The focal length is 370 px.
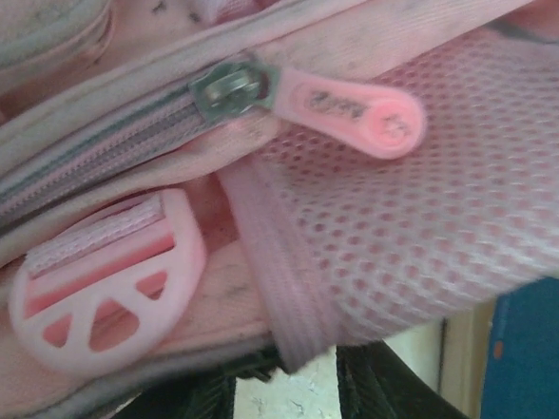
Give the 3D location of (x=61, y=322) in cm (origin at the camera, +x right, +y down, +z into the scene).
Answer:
(-3.7, 1.9, 6.3)

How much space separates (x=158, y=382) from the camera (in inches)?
2.57

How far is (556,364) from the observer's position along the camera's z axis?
179 mm

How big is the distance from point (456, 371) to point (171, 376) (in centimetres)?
15.0

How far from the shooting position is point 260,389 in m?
0.151

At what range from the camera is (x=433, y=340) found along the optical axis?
0.571 ft

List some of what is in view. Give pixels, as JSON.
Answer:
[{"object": "mesh pocket", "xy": [432, 219]}]

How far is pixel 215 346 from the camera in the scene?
0.214 feet

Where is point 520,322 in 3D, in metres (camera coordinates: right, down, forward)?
(0.115, 0.054, 0.177)

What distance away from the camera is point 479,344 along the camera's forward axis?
0.558ft

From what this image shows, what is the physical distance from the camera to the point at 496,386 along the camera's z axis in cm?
16.6

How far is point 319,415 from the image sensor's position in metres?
0.154
